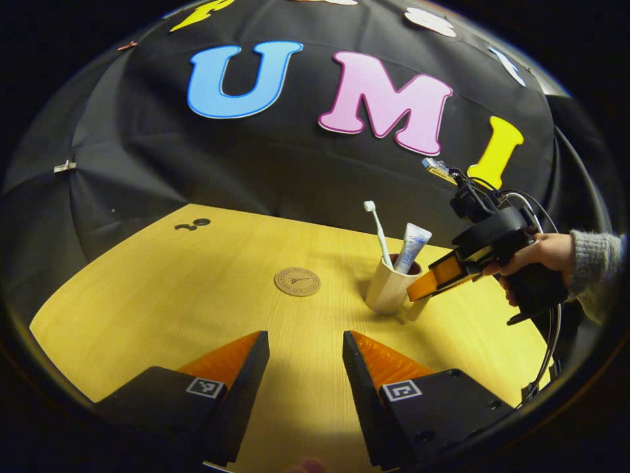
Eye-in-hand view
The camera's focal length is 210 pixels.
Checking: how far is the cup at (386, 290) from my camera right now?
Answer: Close to 33.0 centimetres.
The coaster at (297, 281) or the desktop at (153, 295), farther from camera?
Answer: That would be the coaster.
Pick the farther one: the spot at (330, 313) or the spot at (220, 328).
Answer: The spot at (330, 313) is the farther one.
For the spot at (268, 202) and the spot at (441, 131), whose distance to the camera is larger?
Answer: The spot at (268, 202) is further away.
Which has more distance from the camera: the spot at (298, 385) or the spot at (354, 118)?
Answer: The spot at (354, 118) is further away.
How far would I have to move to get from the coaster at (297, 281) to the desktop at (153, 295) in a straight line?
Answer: About 27.7 centimetres, straight-line.
